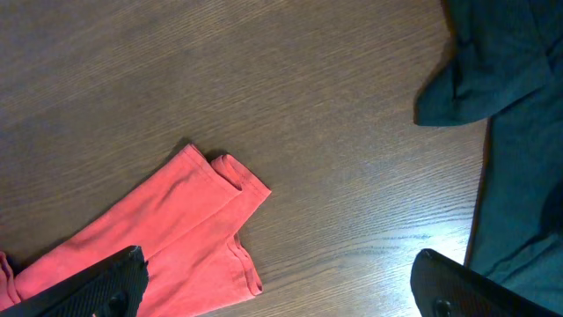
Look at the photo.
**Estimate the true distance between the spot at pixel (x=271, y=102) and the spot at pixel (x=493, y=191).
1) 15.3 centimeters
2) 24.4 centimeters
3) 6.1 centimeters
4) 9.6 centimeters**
2

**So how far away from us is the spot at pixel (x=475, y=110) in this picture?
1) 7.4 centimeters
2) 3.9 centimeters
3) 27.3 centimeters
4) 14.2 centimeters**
3

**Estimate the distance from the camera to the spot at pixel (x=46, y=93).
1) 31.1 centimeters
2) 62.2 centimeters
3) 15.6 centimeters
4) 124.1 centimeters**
1

